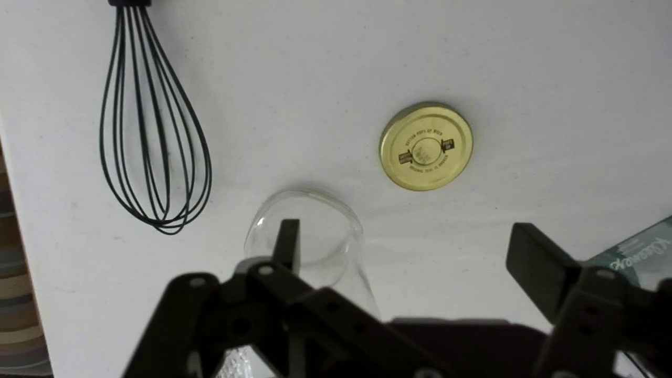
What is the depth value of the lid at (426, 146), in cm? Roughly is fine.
Somewhere near 28 centimetres.
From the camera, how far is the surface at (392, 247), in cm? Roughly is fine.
Approximately 33 centimetres.
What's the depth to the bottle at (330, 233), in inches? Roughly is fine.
Somewhere near 12 inches.
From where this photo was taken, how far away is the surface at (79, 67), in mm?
243 millimetres.
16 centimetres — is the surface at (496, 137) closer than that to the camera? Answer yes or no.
no
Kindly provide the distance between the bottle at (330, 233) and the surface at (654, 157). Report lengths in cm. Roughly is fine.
Approximately 26 centimetres.
